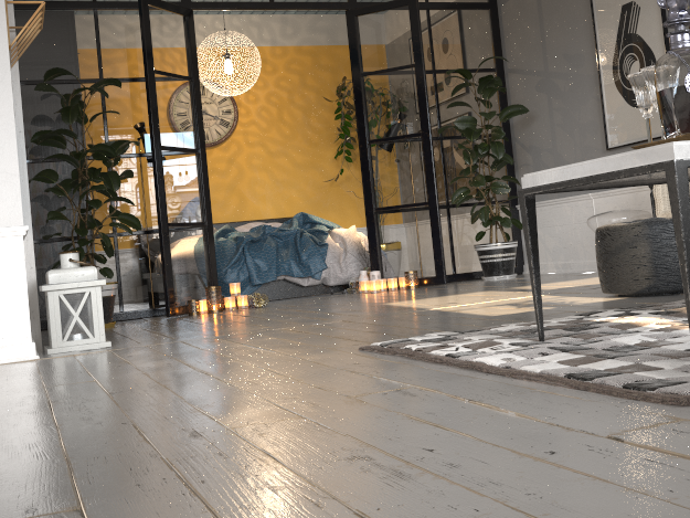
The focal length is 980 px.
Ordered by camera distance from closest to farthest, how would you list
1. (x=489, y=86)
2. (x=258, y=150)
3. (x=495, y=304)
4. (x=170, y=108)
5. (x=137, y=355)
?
1. (x=137, y=355)
2. (x=495, y=304)
3. (x=170, y=108)
4. (x=489, y=86)
5. (x=258, y=150)

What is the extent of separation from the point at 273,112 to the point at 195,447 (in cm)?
883

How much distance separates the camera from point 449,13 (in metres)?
8.24

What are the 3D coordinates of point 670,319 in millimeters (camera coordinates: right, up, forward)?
(1029, -193, 3042)

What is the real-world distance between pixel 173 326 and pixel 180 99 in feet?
6.87

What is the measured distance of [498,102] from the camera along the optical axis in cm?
836

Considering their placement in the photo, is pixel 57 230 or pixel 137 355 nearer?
pixel 137 355

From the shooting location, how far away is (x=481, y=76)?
8.32m

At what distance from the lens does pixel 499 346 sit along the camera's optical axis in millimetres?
2768

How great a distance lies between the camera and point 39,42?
720 centimetres

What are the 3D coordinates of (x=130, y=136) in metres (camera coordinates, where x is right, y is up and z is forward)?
(-1.60, 0.92, 7.38)

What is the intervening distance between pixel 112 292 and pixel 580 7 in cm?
395

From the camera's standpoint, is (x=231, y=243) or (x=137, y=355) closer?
(x=137, y=355)

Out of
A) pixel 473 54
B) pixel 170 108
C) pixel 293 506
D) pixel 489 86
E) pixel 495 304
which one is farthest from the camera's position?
pixel 473 54

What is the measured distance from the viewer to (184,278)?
7.19 m

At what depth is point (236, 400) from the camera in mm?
2444

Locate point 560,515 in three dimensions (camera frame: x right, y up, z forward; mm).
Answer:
(254, -301, 1153)

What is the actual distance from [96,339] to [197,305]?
2277 mm

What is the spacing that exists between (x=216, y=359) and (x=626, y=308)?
4.99 ft

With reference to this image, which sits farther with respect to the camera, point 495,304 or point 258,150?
point 258,150

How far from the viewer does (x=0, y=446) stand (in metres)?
2.14

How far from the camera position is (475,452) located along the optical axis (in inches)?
61.2

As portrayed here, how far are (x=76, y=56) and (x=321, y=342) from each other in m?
4.37
